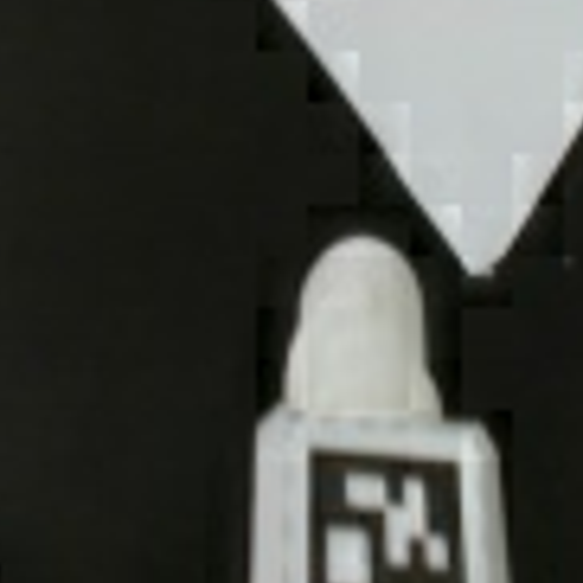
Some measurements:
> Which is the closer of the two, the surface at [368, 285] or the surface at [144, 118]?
surface at [368, 285]
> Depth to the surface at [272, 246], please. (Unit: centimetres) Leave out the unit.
17.7
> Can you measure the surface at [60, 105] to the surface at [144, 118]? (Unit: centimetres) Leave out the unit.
1.4
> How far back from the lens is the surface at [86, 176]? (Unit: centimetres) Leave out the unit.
17.9
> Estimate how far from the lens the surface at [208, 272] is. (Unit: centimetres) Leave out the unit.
17.5
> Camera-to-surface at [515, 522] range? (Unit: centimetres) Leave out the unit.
16.3
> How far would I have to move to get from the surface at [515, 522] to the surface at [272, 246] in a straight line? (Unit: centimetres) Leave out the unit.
5.0
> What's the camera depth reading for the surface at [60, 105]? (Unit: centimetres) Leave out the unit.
18.3
